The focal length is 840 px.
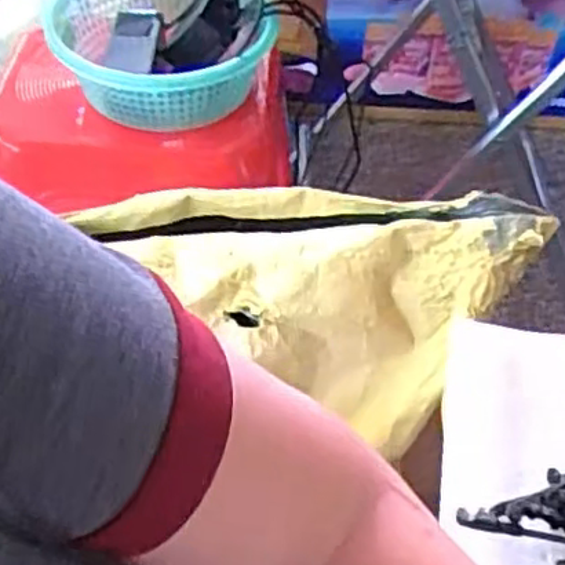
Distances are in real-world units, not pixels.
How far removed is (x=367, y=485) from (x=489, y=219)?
1.303ft

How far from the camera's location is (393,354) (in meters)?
0.677

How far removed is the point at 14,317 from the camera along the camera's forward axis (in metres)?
0.213

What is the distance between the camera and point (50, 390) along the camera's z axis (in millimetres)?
217

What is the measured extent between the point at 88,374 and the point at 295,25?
3.421 feet

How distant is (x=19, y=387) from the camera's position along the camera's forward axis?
0.694ft

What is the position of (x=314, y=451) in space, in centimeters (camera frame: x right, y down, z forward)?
(1.1, 5.8, 28.9)

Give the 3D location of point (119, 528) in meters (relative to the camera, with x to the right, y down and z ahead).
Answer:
(-0.048, 0.073, 0.249)

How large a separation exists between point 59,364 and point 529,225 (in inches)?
19.22

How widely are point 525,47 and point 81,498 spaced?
1.529 m

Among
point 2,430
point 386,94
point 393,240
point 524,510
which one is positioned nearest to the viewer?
point 2,430

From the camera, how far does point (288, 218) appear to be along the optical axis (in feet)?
2.411

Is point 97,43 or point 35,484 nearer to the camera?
point 35,484

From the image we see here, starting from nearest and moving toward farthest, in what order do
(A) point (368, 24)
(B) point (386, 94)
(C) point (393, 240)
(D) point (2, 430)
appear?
(D) point (2, 430) → (C) point (393, 240) → (A) point (368, 24) → (B) point (386, 94)

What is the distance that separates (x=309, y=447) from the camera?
289 millimetres

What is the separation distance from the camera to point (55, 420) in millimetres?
220

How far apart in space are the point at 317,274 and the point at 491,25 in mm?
1019

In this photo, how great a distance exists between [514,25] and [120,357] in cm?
145.6

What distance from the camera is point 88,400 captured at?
225mm

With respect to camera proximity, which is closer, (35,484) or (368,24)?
(35,484)

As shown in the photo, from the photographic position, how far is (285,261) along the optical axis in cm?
67.9

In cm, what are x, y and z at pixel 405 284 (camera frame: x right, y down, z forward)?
(9.9, 0.2, 67.2)

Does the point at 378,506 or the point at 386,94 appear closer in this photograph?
the point at 378,506
